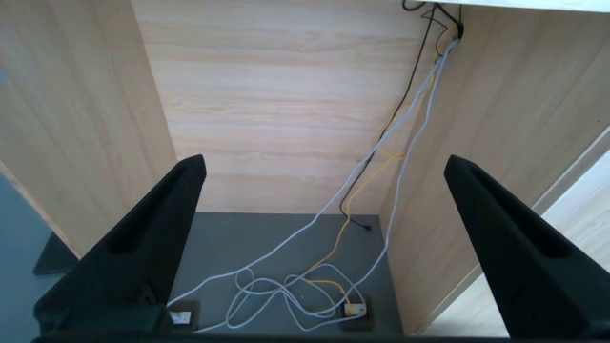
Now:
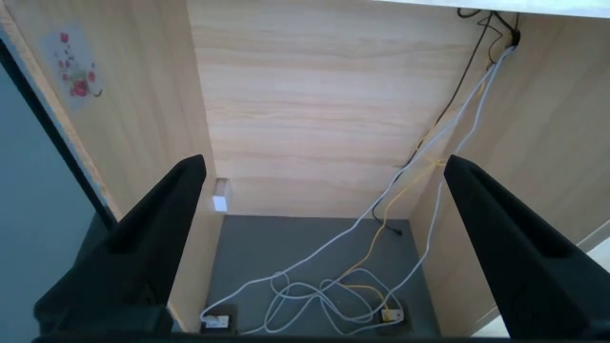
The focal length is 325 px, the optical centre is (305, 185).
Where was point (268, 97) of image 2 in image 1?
[223, 93]
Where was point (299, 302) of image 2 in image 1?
[262, 298]
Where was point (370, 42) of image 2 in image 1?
[318, 36]
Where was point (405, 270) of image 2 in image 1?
[371, 265]
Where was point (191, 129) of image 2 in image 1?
[141, 123]
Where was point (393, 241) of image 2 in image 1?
[361, 236]
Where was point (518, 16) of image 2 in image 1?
[460, 9]
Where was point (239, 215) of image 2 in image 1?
[205, 212]
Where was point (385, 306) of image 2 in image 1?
[347, 300]
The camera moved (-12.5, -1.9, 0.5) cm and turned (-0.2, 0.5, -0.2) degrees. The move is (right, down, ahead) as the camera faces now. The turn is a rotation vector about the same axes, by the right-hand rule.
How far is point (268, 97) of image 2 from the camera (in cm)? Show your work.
Match in image 1: (223, 93)
Lens distortion: small
Corrected for the turn = (223, 93) rotated by (0.2, -0.5, 0.2) degrees = (220, 91)
Shift in x = 220 - 268 = -48 px
Pixels from centre = 220 - 305 = -85 px
Depth = (focal length * move right - pixels from centre * move ahead) / shift = (325 * (-12.5) - (-85) * 0.5) / (-48) = (-4062.5 - (-42.5)) / (-48) = -4020 / (-48) = 83.8 cm
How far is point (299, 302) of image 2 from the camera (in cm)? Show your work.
Match in image 1: (262, 298)
Lens distortion: small
Corrected for the turn = (262, 298) rotated by (0.2, -0.5, 0.2) degrees = (259, 297)
Shift in x = 259 - 299 = -40 px
Pixels from centre = 259 - 305 = -46 px
Depth = (focal length * move right - pixels from centre * move ahead) / shift = (325 * (-12.5) - (-46) * 0.5) / (-40) = (-4062.5 - (-23)) / (-40) = -4039.5 / (-40) = 101.0 cm
